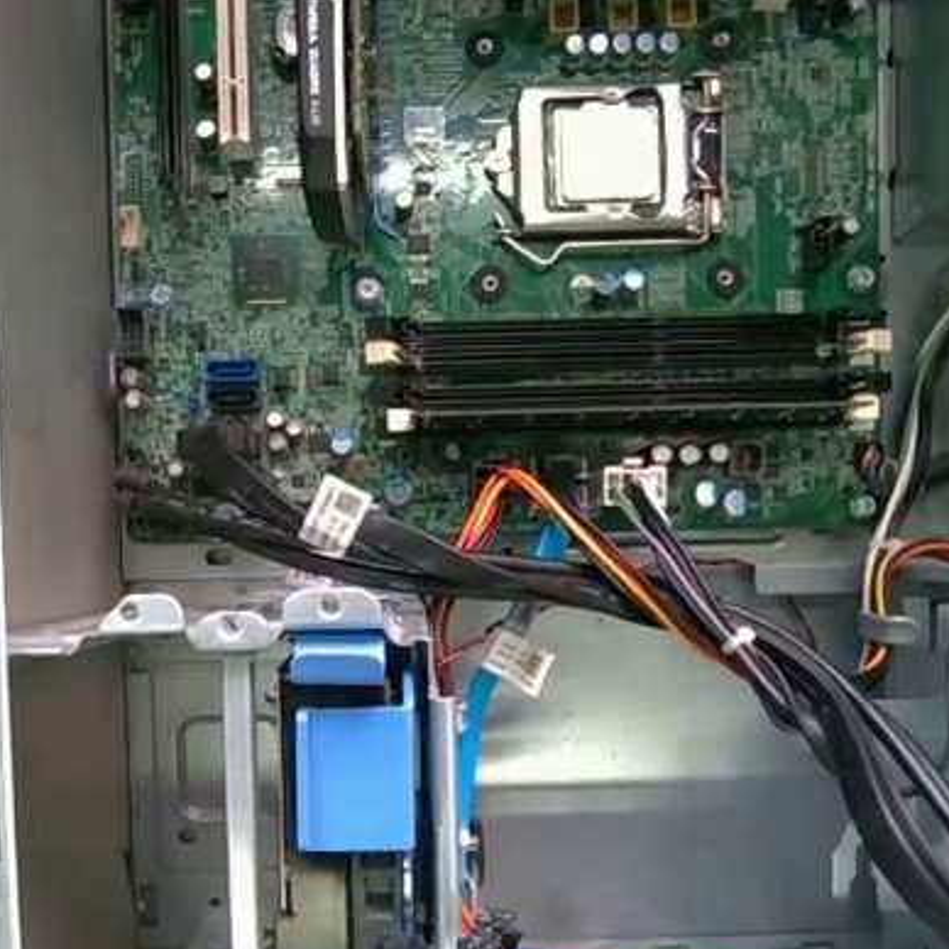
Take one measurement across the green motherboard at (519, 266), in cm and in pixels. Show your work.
True size: about 24.4 cm
Edge pixels: (116, 266), (879, 266)
Apparent size = 879 - 116 = 763 px
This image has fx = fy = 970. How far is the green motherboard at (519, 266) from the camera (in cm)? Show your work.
Depth = focal length * true size / apparent size = 970 * 24.4 / 763 = 31.0 cm
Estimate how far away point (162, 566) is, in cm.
32.0
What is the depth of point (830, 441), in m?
0.310
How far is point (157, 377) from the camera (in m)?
0.309
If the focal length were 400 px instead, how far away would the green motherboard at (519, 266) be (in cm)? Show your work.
Depth = focal length * true size / apparent size = 400 * 24.4 / 763 = 12.8 cm
